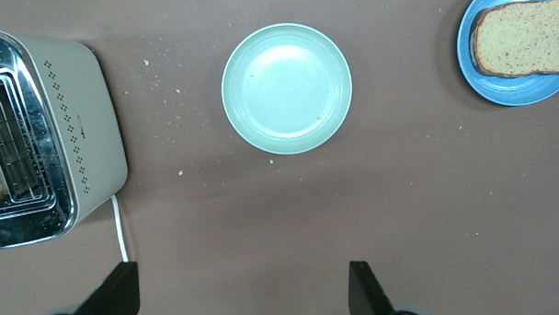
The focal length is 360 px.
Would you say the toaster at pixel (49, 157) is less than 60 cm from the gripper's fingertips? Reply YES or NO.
YES.
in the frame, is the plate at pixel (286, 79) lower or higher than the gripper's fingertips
Higher.
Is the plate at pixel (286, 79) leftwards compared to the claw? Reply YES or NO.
NO.
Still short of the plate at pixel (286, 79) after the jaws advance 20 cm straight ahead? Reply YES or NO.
YES.
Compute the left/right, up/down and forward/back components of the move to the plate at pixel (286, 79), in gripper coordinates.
Right 3.9 cm; up 11.2 cm; forward 40.5 cm.
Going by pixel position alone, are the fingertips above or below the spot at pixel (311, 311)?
Above.
